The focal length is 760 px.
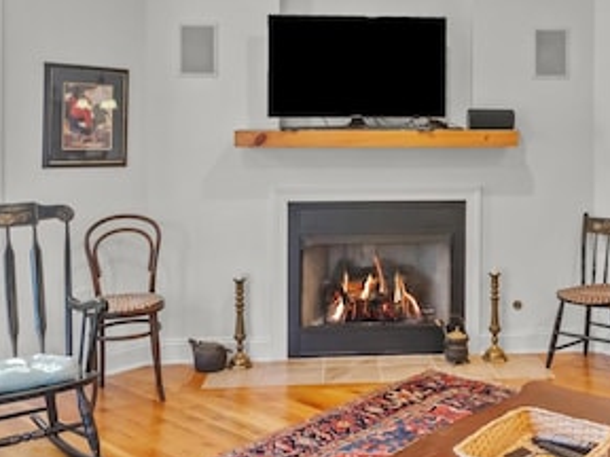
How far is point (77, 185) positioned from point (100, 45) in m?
0.78

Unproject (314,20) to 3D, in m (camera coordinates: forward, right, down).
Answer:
(4.36, 0.07, -1.19)

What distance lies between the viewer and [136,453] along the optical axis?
3.28m

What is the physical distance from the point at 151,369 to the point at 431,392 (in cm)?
167

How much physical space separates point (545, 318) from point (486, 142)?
1.19 meters

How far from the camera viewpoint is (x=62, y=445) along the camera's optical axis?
10.9 feet

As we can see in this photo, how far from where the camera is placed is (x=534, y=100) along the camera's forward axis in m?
4.49

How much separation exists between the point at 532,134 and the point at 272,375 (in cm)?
210

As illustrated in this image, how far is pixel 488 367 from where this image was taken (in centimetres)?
431

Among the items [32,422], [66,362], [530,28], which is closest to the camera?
[66,362]

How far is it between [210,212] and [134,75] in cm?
89

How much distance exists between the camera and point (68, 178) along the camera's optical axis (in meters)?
4.30

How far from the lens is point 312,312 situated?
4725 mm

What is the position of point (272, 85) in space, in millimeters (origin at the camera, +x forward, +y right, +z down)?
(4406, -174, -817)

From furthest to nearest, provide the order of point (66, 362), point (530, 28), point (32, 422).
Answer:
point (530, 28)
point (32, 422)
point (66, 362)

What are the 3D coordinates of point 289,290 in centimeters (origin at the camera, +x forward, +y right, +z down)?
(462, -8, 37)

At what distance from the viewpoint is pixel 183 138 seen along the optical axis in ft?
15.0

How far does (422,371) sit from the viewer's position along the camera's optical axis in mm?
4247

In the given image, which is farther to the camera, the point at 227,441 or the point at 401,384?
the point at 401,384

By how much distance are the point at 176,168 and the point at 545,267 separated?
231cm

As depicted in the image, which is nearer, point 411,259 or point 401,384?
point 401,384

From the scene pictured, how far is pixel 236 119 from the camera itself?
14.9ft
